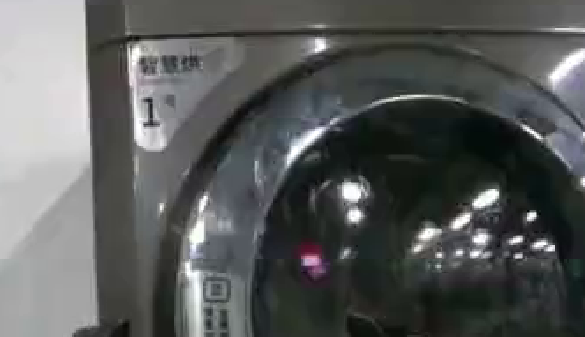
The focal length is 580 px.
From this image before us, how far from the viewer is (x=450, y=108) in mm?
667

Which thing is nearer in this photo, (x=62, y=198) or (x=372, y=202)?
(x=372, y=202)

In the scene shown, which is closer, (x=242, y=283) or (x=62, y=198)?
(x=242, y=283)

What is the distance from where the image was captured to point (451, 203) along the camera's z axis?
706mm

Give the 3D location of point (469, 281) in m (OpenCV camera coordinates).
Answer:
(0.203, 0.133, 0.704)

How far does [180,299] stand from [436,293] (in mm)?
314

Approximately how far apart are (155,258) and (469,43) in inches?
17.83

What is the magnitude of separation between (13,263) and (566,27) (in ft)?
3.741

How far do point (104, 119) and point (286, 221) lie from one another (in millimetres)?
224

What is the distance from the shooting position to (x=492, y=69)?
70.1 cm

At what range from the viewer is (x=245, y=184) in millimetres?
568

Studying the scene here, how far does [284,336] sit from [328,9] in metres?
0.370

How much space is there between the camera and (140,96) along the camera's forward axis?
61.0 centimetres

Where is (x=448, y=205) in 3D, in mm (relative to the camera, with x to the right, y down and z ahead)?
(178, 44, 705)

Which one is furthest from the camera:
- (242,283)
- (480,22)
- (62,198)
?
(62,198)

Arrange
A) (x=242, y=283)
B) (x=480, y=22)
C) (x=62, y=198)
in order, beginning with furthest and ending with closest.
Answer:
(x=62, y=198)
(x=480, y=22)
(x=242, y=283)

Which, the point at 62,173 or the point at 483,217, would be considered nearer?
the point at 483,217

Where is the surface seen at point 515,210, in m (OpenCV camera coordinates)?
(0.257, 0.051, 0.715)

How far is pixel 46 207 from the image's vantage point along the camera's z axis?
1.296 meters

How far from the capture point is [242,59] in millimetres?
645

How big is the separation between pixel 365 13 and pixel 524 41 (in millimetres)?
211

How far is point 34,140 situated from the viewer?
1337 millimetres

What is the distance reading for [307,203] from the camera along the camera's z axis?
632 mm
